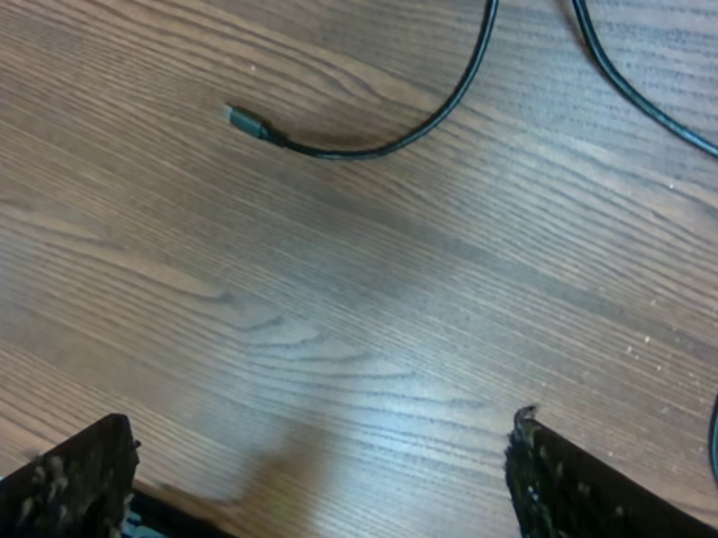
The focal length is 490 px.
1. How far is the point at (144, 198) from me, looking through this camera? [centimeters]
30.7 cm
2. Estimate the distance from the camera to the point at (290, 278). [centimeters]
31.0 cm
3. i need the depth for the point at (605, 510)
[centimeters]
6.6 cm
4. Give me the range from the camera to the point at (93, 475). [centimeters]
7.6 cm
